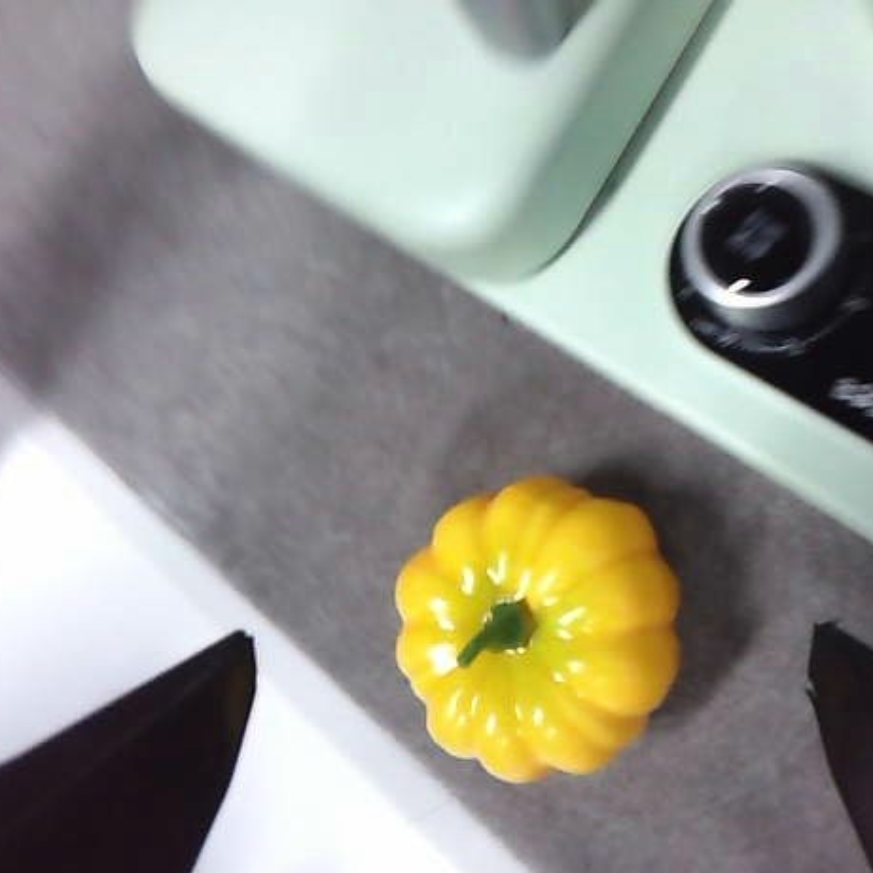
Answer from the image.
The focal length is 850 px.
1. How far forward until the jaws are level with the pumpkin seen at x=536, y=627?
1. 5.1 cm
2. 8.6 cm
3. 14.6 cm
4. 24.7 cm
2
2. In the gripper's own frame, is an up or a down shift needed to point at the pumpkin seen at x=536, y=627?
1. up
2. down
2
